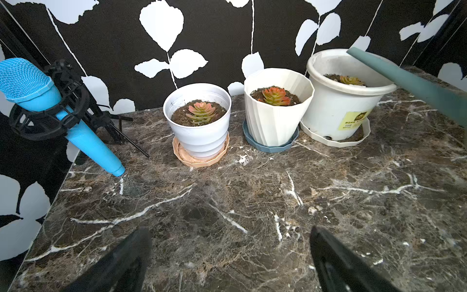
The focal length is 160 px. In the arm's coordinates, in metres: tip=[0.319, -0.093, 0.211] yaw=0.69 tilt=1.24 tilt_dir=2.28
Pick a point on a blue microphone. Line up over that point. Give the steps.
Blue microphone: at (36, 93)
Where the gripper would land: (236, 280)
Error right in the picture ≈ -0.243 m
Error up in the picture ≈ 0.152 m
Picture right, in the arm's axes = (cos(yaw), sin(yaw)) = (cos(0.69), sin(0.69)) = (0.771, 0.637)
Picture up, in the arm's axes = (-sin(yaw), cos(yaw)) = (-0.637, 0.771)
Move = error right × picture right + error up × picture up = -0.243 × (0.771, 0.637) + 0.152 × (-0.637, 0.771) = (-0.284, -0.038) m
New position = tip + move = (0.319, -0.093) + (-0.284, -0.038) = (0.035, -0.131) m
Distance to move = √((-0.284)² + (-0.038)²) = 0.287 m
Already lined up (within 0.02 m)? 0.287 ≥ 0.02, so no
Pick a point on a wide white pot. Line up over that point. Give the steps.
Wide white pot: at (273, 122)
Where the gripper would land: (236, 280)
Error right in the picture ≈ 0.078 m
Error up in the picture ≈ 0.214 m
Picture right, in the arm's axes = (cos(yaw), sin(yaw)) = (cos(0.69), sin(0.69)) = (0.771, 0.637)
Picture up, in the arm's axes = (-sin(yaw), cos(yaw)) = (-0.637, 0.771)
Move = error right × picture right + error up × picture up = 0.078 × (0.771, 0.637) + 0.214 × (-0.637, 0.771) = (-0.076, 0.215) m
New position = tip + move = (0.319, -0.093) + (-0.076, 0.215) = (0.243, 0.122) m
Distance to move = √((-0.076)² + 0.215²) = 0.228 m
Already lined up (within 0.02 m)? 0.228 ≥ 0.02, so no
